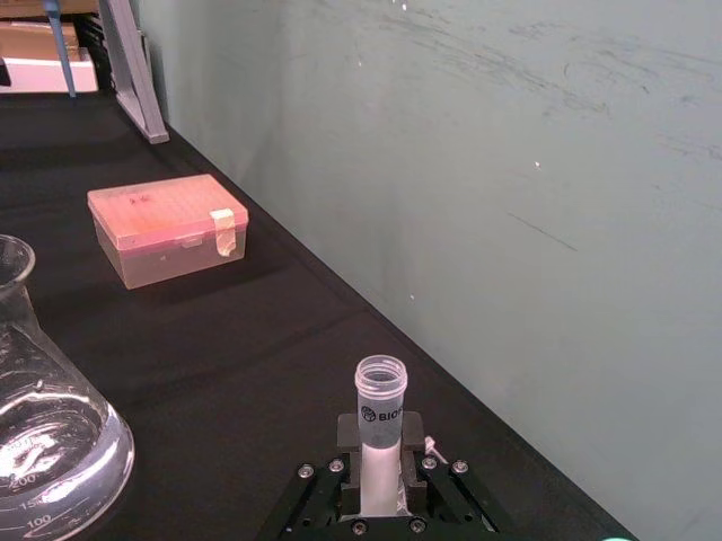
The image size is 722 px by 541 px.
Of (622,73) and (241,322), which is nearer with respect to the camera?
(241,322)

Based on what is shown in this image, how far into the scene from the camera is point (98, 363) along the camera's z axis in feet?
1.026

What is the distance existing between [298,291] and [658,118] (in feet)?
1.460

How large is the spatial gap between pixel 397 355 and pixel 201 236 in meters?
0.197

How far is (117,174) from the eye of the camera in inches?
20.35

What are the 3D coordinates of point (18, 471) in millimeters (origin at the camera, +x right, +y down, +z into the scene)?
(-148, 87, 191)

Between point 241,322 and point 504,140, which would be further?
point 504,140

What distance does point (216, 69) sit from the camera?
1.171 meters

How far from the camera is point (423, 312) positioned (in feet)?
2.892

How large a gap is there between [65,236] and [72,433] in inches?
10.69

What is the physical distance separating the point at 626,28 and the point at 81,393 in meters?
0.613

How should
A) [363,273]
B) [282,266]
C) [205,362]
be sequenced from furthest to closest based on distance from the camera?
[363,273] > [282,266] > [205,362]

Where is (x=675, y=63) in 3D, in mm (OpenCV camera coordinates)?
(337, -222, 470)

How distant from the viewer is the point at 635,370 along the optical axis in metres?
0.605

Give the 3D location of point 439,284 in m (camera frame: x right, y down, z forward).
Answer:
(0.148, 0.025, 0.827)

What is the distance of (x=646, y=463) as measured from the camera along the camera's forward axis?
2.088 feet

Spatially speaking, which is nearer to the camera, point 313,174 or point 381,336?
point 381,336

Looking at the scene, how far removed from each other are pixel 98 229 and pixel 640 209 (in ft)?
1.938

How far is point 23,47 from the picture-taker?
1.312 m

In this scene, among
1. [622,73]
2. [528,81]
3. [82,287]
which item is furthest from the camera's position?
[528,81]

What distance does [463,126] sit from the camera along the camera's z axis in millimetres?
683

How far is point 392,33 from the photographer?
72.7 centimetres

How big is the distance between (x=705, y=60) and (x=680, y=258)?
21.5cm
